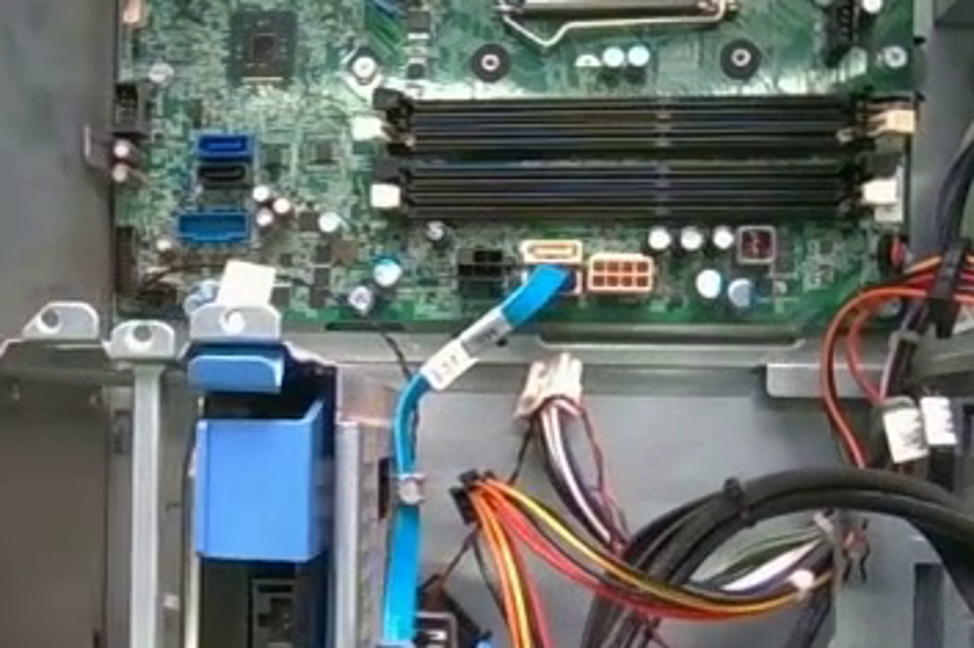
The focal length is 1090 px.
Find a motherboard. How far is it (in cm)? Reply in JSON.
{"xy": [473, 20], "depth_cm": 34.6}
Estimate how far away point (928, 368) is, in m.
0.30
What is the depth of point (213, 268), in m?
0.35
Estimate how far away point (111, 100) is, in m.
0.36
